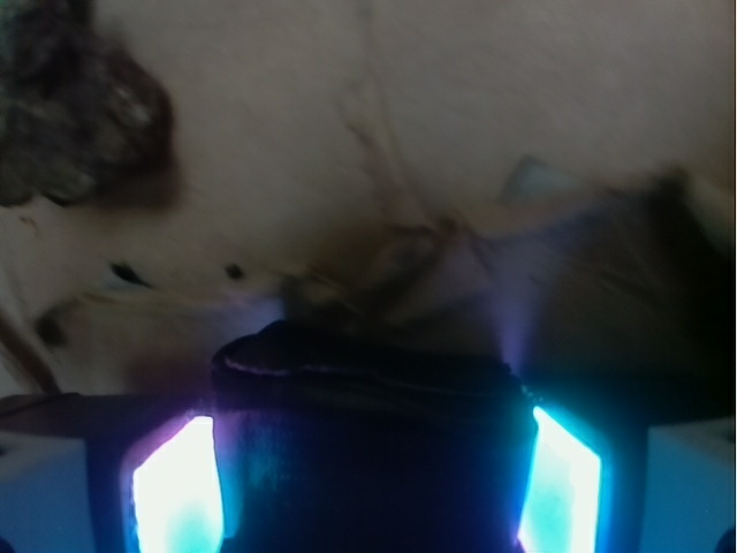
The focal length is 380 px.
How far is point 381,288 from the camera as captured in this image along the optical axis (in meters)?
0.062

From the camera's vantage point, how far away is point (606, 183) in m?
0.050

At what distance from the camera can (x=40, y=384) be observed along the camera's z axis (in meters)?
0.083

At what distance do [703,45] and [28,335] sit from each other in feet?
0.429

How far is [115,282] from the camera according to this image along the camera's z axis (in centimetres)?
7.1

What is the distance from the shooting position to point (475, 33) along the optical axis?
0.154 ft

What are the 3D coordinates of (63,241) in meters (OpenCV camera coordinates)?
(-0.056, -0.008, 0.071)

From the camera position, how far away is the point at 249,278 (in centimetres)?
6.7

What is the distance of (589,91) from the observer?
47mm

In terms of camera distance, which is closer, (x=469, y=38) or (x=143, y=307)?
(x=469, y=38)

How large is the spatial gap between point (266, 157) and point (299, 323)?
0.028m

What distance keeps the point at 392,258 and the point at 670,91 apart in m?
0.044

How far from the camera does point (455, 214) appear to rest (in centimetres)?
5.6

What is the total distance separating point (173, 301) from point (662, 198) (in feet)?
0.263

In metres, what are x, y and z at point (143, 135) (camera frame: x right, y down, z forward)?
(-0.035, -0.025, 0.062)

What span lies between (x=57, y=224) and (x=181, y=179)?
0.031m

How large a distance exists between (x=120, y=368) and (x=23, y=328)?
0.088 ft

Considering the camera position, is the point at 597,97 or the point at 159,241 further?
the point at 159,241

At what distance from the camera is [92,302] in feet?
0.241

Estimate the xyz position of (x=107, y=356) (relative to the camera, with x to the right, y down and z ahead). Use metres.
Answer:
(-0.050, 0.015, 0.077)
